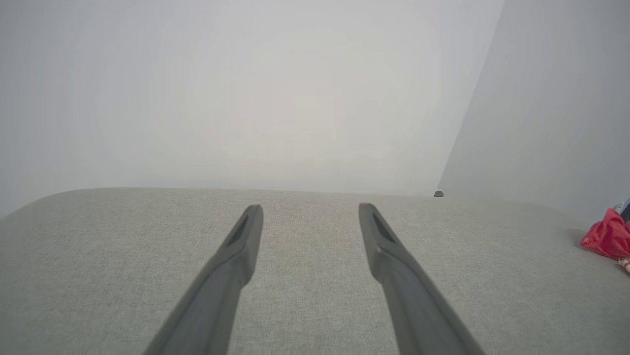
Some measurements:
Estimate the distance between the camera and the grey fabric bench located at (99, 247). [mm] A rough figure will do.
273 millimetres.

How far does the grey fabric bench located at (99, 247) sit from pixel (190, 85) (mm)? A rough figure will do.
352 millimetres.

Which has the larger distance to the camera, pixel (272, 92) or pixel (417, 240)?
Pixel (272, 92).

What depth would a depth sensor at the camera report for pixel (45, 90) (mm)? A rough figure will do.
457 millimetres.

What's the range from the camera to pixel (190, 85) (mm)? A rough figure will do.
502 millimetres.

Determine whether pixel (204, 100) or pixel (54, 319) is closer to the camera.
Pixel (54, 319).

